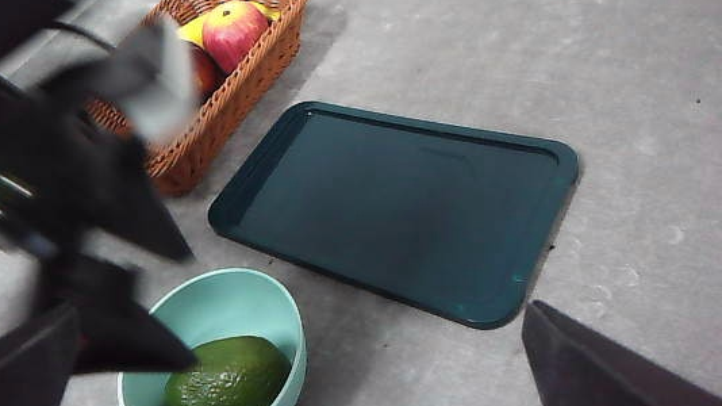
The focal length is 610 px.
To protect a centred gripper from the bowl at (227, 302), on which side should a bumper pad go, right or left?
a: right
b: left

b

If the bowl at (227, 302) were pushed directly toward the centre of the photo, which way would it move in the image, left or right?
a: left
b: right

b

